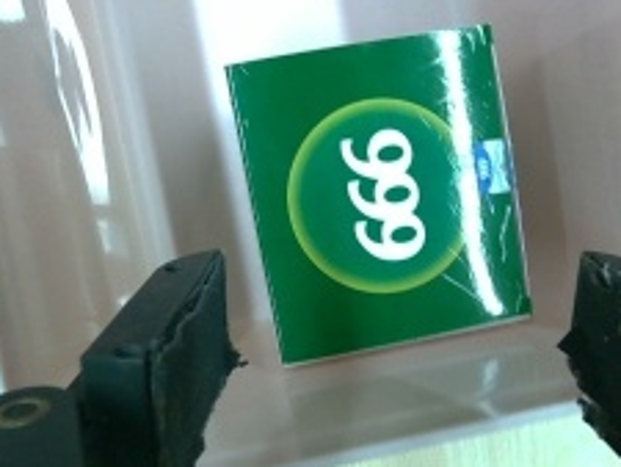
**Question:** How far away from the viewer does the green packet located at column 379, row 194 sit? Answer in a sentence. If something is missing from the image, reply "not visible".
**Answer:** It's roughly 16.8 cm from the lens.

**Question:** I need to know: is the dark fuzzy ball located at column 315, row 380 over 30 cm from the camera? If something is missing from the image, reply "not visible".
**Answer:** not visible

